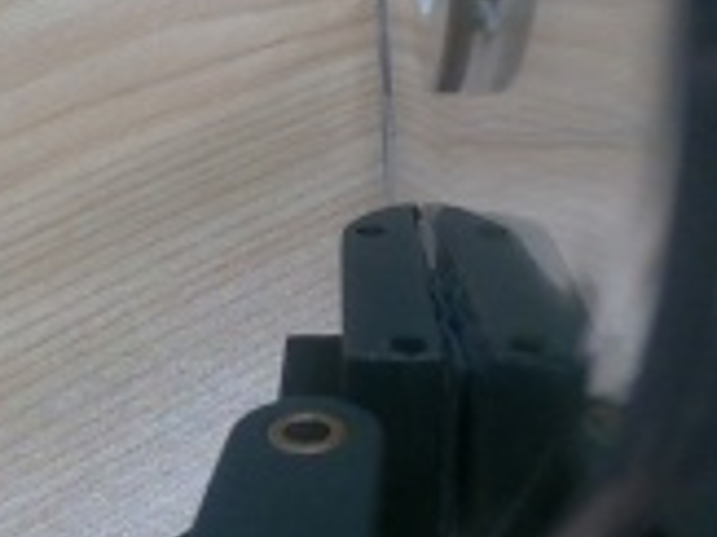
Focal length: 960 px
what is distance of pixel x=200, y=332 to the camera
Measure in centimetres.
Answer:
16.7
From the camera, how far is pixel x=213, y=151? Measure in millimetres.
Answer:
185
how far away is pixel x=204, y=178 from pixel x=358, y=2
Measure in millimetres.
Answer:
52
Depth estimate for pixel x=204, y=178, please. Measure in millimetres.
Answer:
182
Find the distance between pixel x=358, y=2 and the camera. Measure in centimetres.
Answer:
20.1
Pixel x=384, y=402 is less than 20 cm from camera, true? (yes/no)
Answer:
yes
